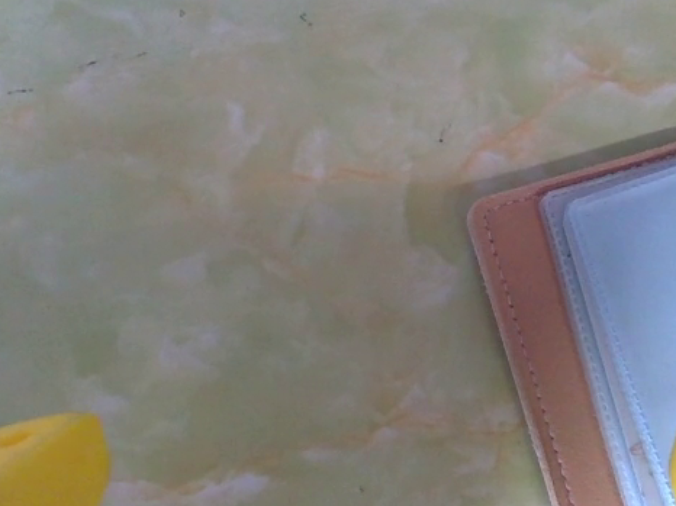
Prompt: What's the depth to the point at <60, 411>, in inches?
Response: 5.1

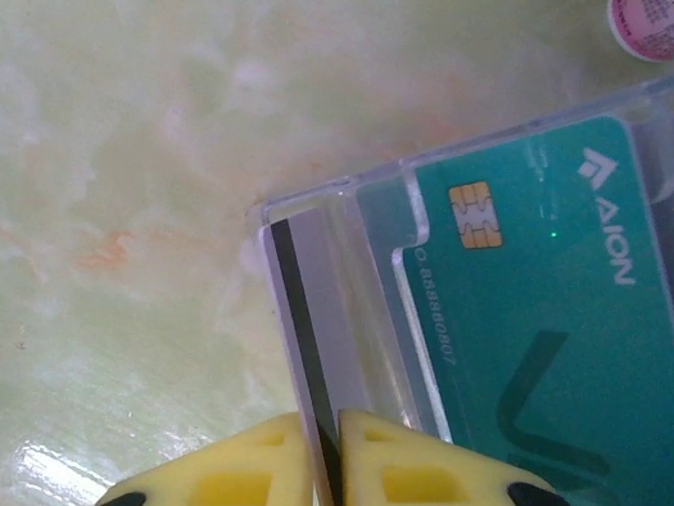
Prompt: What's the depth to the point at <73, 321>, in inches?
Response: 5.0

